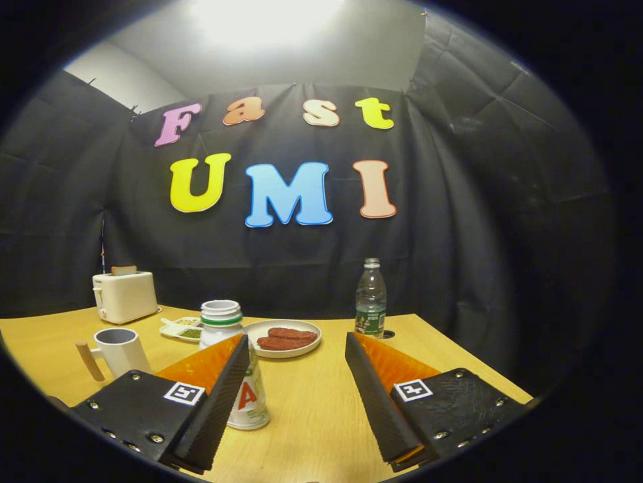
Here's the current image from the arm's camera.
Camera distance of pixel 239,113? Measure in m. Around 0.839 meters
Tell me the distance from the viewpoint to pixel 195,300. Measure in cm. Around 76.5 centimeters
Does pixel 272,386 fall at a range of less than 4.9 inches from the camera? No
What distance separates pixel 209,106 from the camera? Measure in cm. Around 84.9 centimeters
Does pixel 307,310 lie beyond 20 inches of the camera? Yes
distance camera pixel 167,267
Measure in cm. Around 77.7 centimeters
